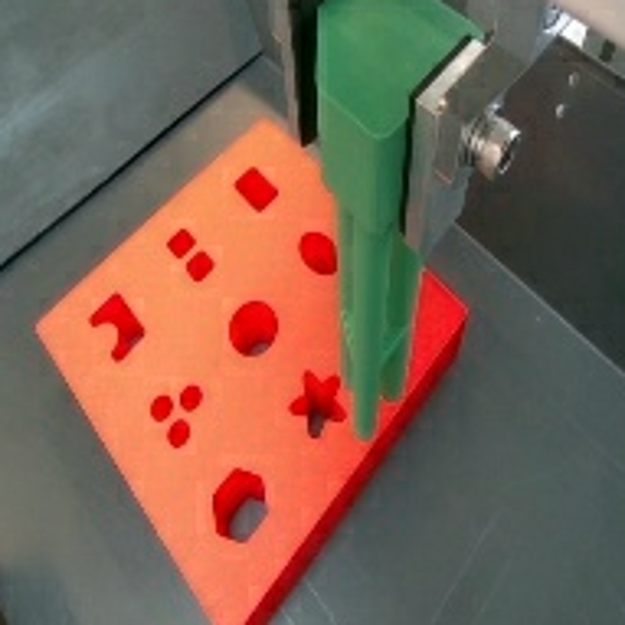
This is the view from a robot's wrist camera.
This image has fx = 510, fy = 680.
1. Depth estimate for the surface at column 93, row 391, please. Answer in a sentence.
The surface at column 93, row 391 lies at roughly 36.2 cm from the camera.
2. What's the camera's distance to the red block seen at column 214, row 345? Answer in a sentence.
The red block seen at column 214, row 345 appears at a camera distance of 36.9 cm.
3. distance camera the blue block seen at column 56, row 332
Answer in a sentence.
The camera can't see the blue block from here.
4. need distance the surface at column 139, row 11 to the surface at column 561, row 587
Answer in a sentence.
The estimated distance from the surface at column 561, row 587 to the surface at column 139, row 11 is 51.9 cm.
